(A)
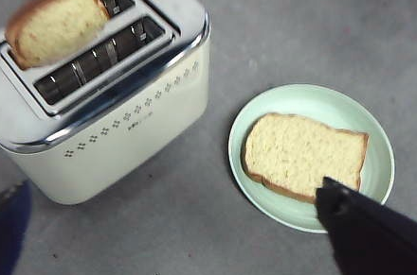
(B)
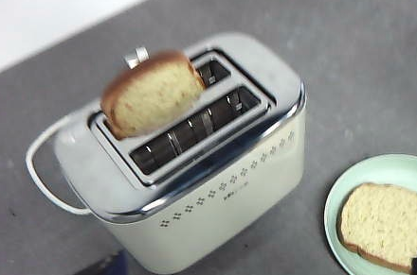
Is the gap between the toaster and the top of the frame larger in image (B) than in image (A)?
Yes.
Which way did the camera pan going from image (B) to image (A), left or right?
Right.
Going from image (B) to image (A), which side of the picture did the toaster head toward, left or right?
Left.
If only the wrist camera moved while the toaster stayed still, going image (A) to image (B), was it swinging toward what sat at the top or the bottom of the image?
The top.
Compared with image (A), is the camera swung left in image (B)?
Yes.
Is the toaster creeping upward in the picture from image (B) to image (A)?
Yes.
